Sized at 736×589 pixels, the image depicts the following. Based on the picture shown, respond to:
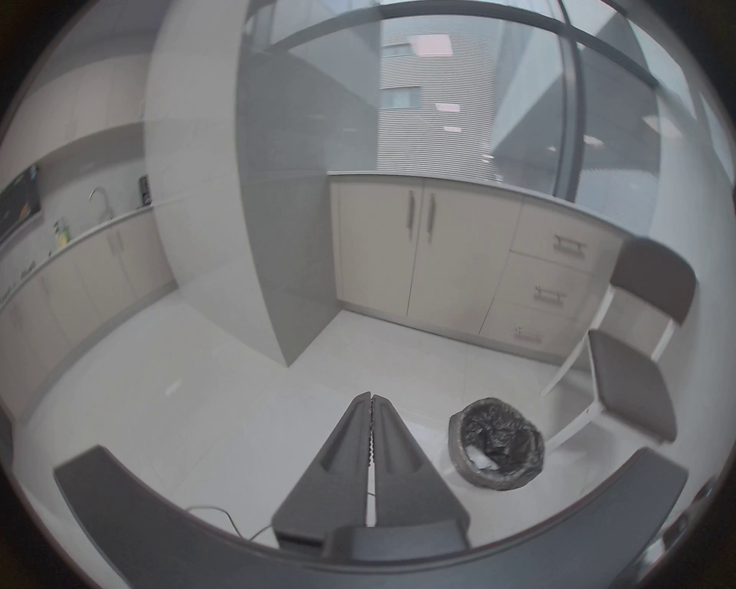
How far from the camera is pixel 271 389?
2.465ft

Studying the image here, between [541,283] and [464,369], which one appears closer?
[541,283]

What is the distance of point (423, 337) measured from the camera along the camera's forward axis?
1051 mm

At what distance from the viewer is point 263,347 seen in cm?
85.2

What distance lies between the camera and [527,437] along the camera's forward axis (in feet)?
1.200

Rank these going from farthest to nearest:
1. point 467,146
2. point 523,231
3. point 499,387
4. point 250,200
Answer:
point 467,146 > point 499,387 > point 523,231 > point 250,200

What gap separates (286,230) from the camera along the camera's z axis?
0.658 metres

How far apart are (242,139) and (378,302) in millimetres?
893

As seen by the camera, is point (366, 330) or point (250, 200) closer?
point (250, 200)

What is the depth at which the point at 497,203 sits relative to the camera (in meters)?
0.596

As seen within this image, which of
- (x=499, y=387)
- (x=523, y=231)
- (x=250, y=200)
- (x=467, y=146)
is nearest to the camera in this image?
(x=250, y=200)

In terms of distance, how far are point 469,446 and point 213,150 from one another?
3.795 ft

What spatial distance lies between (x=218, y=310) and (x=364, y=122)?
1.308 metres

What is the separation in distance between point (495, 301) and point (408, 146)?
1049 mm

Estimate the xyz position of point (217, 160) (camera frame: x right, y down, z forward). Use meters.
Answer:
(-0.441, -0.395, 0.420)

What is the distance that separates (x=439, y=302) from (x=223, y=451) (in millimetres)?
1087

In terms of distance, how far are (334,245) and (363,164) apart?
20.67 inches

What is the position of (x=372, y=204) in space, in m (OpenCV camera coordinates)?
(0.018, -0.383, 0.794)

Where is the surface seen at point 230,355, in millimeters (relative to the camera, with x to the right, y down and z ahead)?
(-718, 313, 881)

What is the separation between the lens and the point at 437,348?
0.980 meters

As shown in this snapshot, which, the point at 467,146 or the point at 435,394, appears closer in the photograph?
the point at 435,394

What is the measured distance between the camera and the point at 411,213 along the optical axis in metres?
0.748

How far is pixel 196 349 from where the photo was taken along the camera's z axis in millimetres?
877
